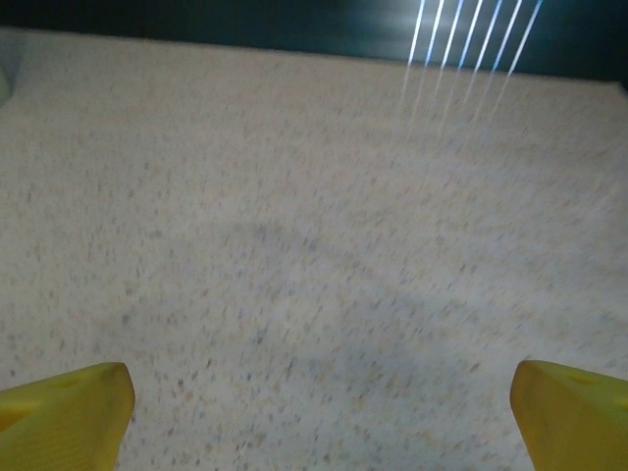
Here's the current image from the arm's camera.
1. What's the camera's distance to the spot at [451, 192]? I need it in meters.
0.286
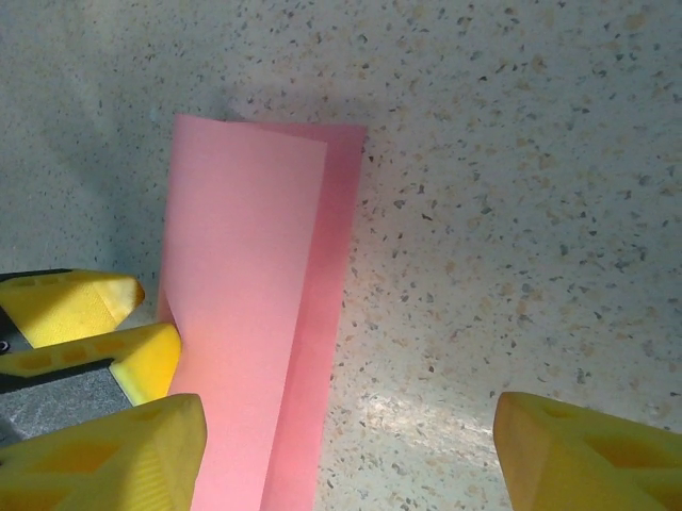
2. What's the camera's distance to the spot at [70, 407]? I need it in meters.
0.139
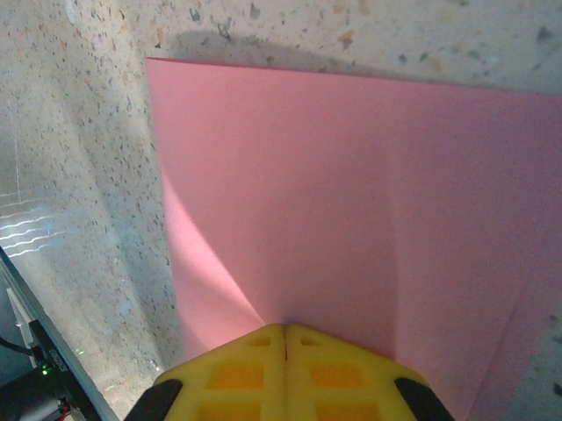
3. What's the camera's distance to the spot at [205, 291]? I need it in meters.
0.119
